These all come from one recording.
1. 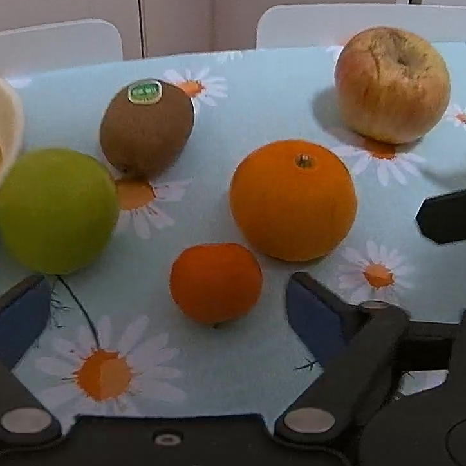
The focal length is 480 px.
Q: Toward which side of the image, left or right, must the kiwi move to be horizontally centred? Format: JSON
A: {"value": "right"}
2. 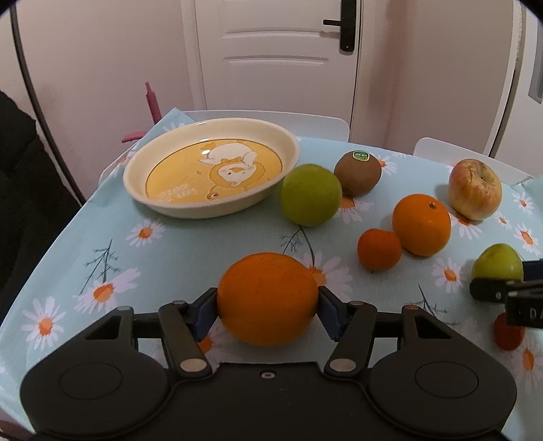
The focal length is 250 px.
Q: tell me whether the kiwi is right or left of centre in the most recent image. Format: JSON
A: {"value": "right"}
